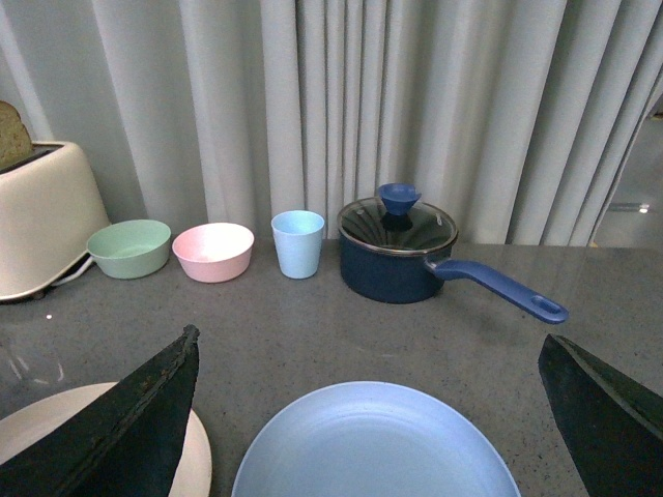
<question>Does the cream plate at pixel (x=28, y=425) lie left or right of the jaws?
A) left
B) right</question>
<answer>A</answer>
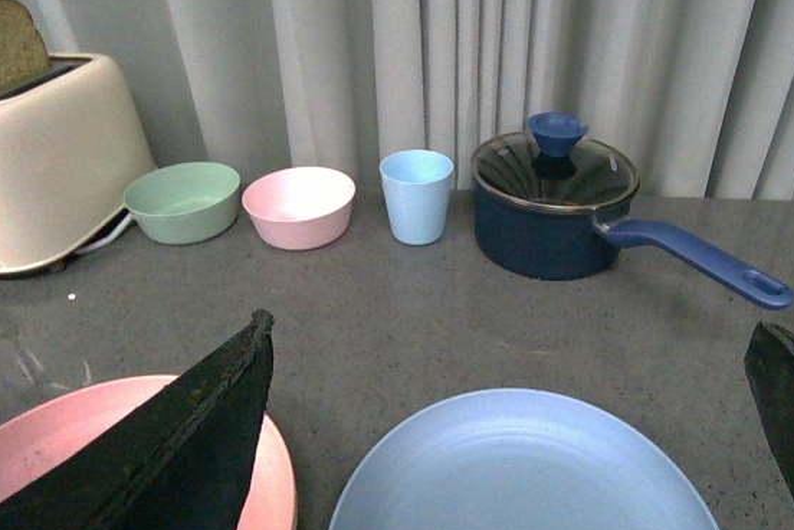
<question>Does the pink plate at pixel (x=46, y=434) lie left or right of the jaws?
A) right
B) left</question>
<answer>B</answer>
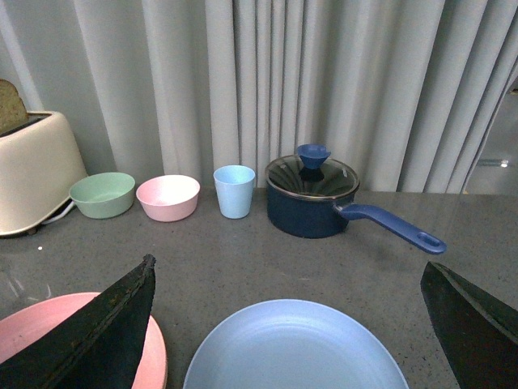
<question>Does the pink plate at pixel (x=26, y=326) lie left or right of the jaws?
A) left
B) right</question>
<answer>A</answer>
